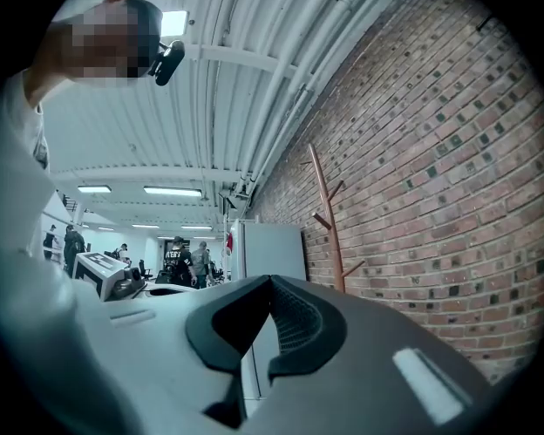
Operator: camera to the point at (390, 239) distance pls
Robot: The camera is 48.4 cm from the point at (390, 239).
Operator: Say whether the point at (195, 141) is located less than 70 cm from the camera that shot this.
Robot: No
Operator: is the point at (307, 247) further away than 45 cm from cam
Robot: Yes
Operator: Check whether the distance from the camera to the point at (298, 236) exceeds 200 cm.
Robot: No
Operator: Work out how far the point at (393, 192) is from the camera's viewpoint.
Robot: It's roughly 46.8 cm from the lens.
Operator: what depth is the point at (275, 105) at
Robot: Approximately 108.0 cm.
